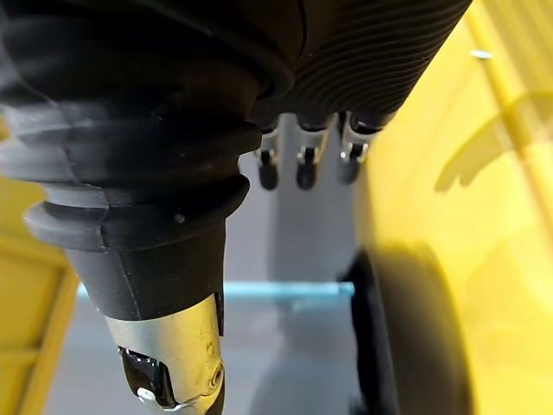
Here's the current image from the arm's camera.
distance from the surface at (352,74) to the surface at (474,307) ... 10 inches
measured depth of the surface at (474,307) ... 9 inches
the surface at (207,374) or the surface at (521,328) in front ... the surface at (207,374)
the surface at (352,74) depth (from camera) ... 3 inches
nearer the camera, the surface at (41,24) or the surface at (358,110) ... the surface at (41,24)
